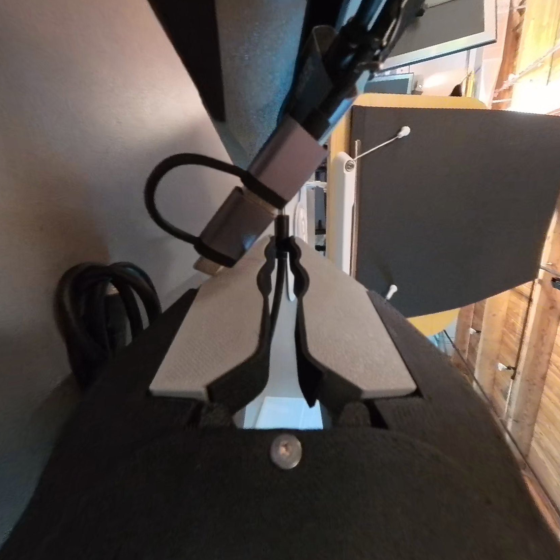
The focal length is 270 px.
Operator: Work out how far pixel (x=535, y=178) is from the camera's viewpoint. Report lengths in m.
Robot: ~0.421m
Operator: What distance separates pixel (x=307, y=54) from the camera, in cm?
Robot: ~7.5cm
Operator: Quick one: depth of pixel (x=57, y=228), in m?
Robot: ~0.097m
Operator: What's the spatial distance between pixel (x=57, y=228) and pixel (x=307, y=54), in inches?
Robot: ~4.0in
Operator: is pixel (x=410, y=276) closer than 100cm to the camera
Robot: yes
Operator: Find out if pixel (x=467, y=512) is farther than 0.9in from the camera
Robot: yes
